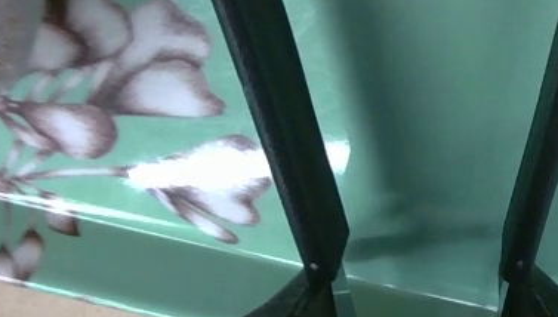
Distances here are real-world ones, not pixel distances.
distance from the point at (237, 174) to the point at (212, 65) = 1 inch
the point at (74, 43) z distance from camera = 6 inches
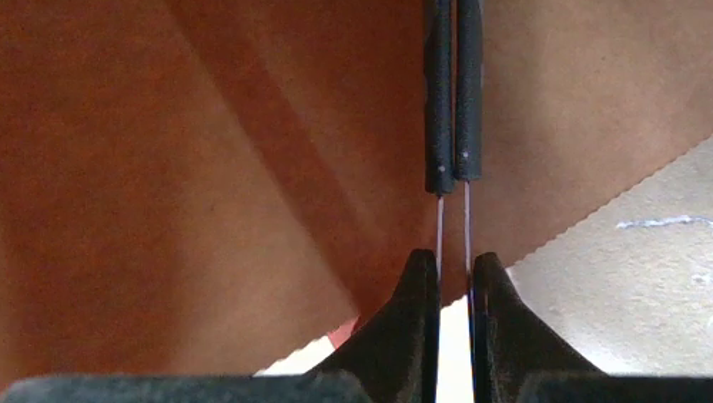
distance from the point at (350, 50) to the point at (46, 157) = 3 inches
the point at (119, 154) z distance from camera = 7 inches
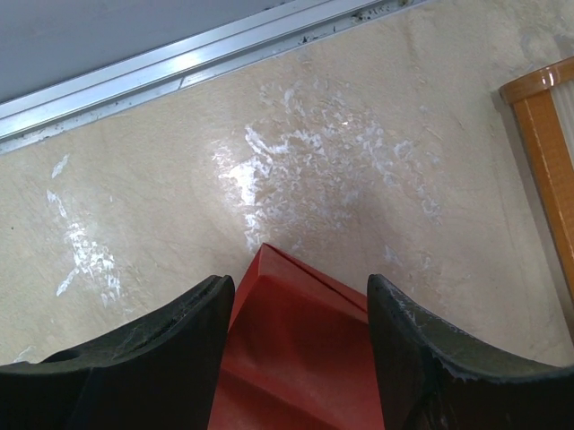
distance from the point at (348, 54) to the point at (472, 317) = 7 inches
the point at (411, 231) z distance from camera = 9 inches
